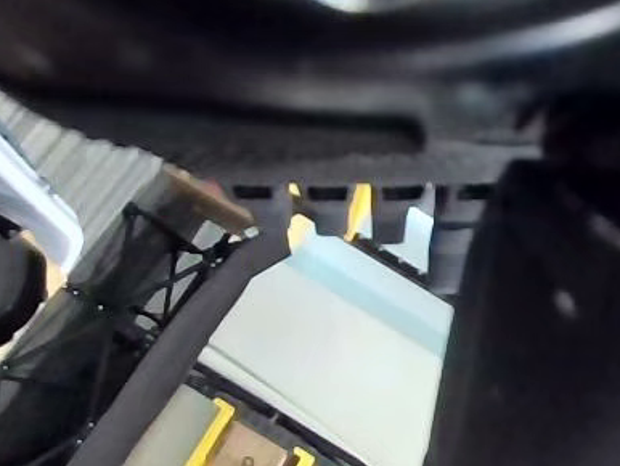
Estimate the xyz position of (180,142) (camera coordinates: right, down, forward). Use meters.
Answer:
(-0.016, -0.011, 0.064)

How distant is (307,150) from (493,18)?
2.6 centimetres

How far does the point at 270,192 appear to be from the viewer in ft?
0.33

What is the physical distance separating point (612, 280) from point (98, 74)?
0.06 meters

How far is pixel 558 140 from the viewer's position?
5.2cm

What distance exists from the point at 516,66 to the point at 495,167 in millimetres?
14

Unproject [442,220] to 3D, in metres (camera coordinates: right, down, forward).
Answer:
(0.029, -0.003, 0.102)

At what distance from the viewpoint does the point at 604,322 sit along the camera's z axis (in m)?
0.04

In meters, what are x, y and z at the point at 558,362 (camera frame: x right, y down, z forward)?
(0.026, 0.014, 0.047)

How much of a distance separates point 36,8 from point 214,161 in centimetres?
2.5

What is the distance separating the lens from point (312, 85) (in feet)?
0.18

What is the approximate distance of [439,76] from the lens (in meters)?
0.05

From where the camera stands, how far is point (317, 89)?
5.4cm

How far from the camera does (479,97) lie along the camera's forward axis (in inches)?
2.04

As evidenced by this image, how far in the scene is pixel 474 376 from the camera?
0.188ft

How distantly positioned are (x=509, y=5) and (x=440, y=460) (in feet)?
0.18

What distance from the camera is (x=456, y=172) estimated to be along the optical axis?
2.51 inches

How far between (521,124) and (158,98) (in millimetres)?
41

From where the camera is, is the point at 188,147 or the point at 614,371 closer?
the point at 614,371
